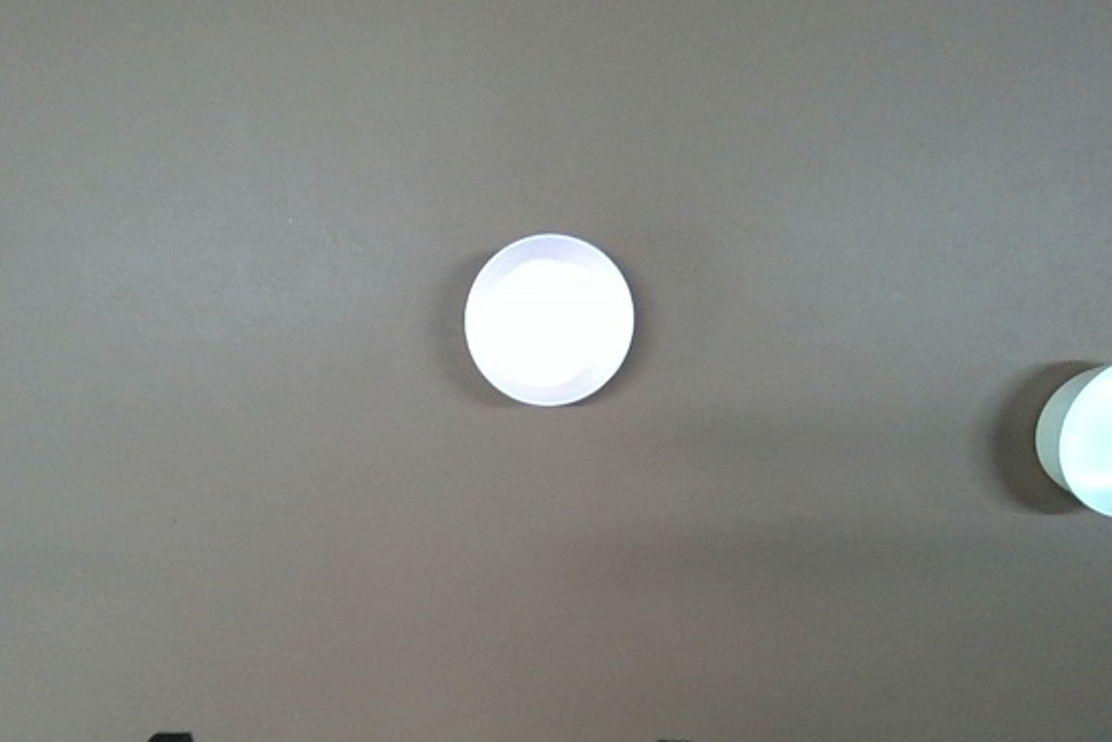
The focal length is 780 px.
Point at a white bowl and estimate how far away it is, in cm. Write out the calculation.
Location: (1082, 439)
Edge pixels: (1072, 377), (1072, 497)
Span in the image = 497 - 377 = 120 px
Physical span ≈ 8.9 cm
Distance from the camera = focal length · physical span / span in the image = 780 · 8.9 / 120 = 57.9 cm
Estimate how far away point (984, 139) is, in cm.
56.2
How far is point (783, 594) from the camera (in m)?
0.625
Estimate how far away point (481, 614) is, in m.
0.640
